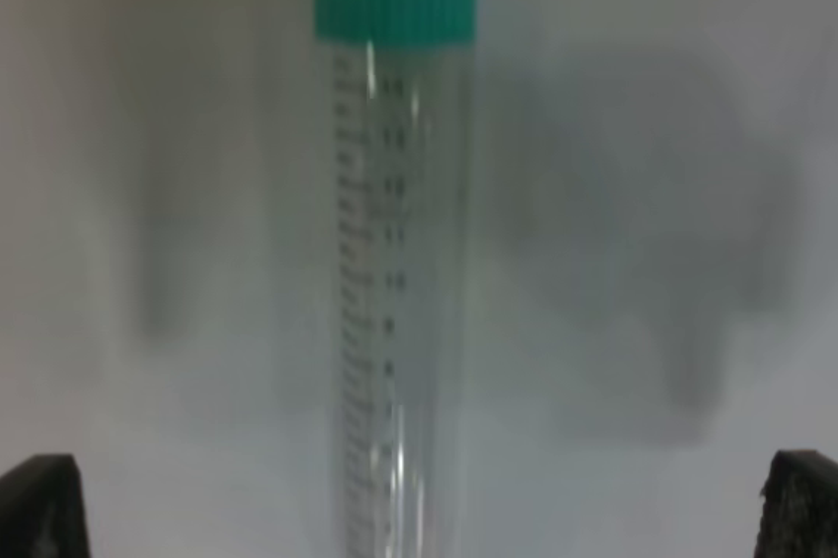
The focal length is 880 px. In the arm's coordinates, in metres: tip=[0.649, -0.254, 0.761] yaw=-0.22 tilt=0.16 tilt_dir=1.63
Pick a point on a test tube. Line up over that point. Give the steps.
Test tube: pixel (395, 304)
Where the gripper would land: (423, 445)
Offset right in the picture ≈ -0.004 m
Offset up in the picture ≈ 0.025 m
Picture right, in the arm's axes = (cos(yaw), sin(yaw)) = (cos(-0.22), sin(-0.22)) = (0.976, -0.218)
Picture up, in the arm's axes = (-sin(yaw), cos(yaw)) = (0.218, 0.976)
Move = offset right × picture right + offset up × picture up = -0.004 × (0.976, -0.218) + 0.025 × (0.218, 0.976) = (0.002, 0.025) m
Goal = tip + move = (0.649, -0.254) + (0.002, 0.025) = (0.651, -0.229) m
Length of the move = √(0.002² + 0.025²) = 0.025 m
Lined up already (within 0.02 m)? 0.025 ≥ 0.02, so no
